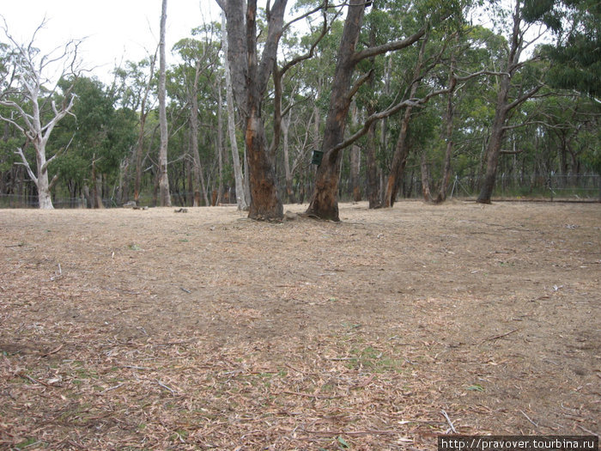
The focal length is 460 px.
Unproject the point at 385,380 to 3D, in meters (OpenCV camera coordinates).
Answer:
(0.53, 0.97, 2.89)

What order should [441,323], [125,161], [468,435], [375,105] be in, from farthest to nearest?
[125,161], [375,105], [441,323], [468,435]

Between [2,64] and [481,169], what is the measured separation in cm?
2992

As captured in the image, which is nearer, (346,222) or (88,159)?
(346,222)

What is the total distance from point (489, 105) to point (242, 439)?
29.9 m

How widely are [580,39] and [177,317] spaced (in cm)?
1230

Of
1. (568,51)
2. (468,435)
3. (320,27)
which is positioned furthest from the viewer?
(320,27)

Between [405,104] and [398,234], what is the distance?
226cm

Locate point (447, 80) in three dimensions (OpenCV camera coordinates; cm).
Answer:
(580, -572, 1825)

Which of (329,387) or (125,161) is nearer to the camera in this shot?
(329,387)

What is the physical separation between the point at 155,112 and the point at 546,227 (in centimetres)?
3226

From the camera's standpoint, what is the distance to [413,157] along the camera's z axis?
33531 millimetres

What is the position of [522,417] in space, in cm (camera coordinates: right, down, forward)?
(117, 101, 245)

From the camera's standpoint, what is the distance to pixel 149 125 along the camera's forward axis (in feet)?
136

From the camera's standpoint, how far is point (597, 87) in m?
11.8

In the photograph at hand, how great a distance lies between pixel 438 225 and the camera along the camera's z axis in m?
9.48

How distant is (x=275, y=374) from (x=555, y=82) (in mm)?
13344

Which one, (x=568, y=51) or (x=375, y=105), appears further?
(x=375, y=105)

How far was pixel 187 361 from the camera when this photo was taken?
3143 millimetres

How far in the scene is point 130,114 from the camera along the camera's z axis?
105 ft

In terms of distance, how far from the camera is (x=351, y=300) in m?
4.56

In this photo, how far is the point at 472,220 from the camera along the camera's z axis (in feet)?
35.0

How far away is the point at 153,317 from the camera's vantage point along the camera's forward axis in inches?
152
